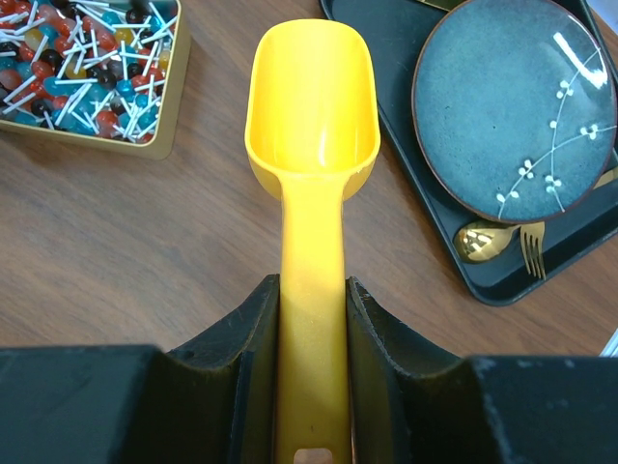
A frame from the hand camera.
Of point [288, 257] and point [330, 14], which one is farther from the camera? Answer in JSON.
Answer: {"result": "point [330, 14]"}
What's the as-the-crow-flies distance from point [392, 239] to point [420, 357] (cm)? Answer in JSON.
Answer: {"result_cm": 29}
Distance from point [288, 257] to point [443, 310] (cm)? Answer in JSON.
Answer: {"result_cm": 28}
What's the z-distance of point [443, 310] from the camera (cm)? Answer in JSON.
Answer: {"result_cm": 36}
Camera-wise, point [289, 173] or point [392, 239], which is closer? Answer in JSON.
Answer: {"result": "point [289, 173]"}
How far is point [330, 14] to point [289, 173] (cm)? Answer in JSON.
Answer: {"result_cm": 24}
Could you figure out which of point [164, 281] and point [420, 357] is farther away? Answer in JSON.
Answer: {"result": "point [164, 281]"}
